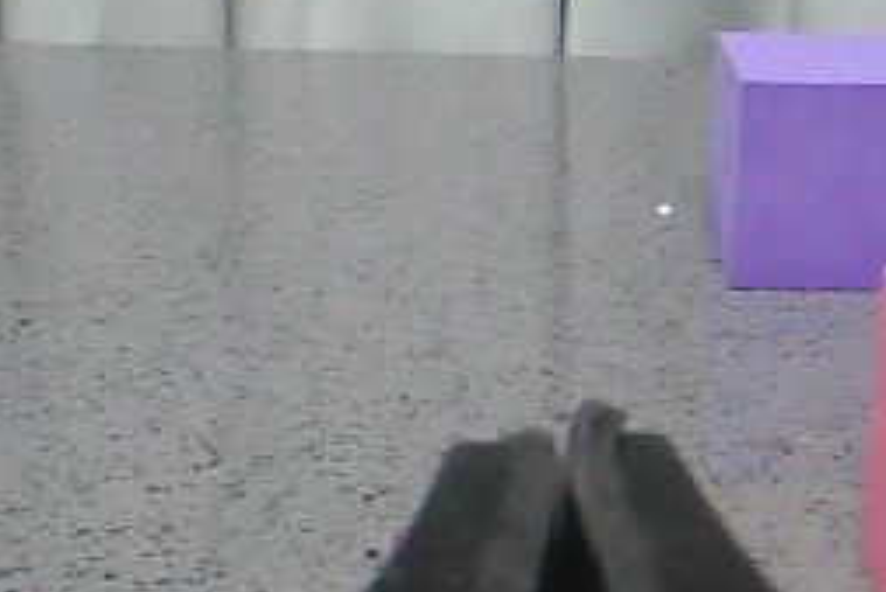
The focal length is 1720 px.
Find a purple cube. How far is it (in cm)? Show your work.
Pixel: (838, 127)
Opposite edges: (832, 285), (841, 37)
Apparent size = √((841 - 832)² + (285 - 37)²) = 248 px
True size ≈ 7.0 cm
Distance from the camera = focal length · true size / apparent size = 1720 · 7.0 / 248 = 48.5 cm
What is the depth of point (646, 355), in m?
0.43
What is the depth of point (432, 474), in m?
0.37
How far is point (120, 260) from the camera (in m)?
0.48
